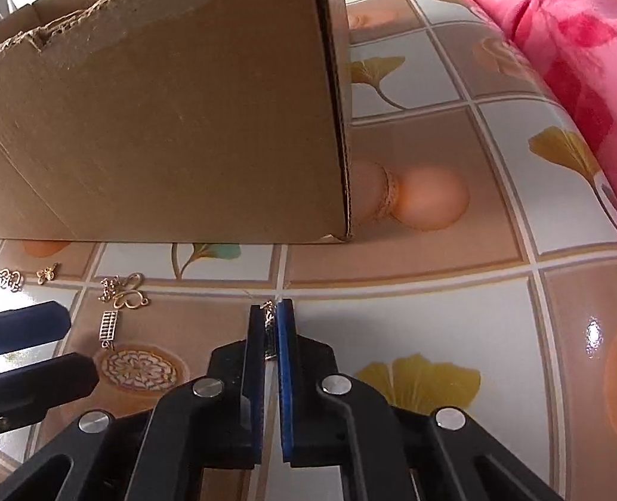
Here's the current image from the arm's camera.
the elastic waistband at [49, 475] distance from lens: no elastic waistband visible
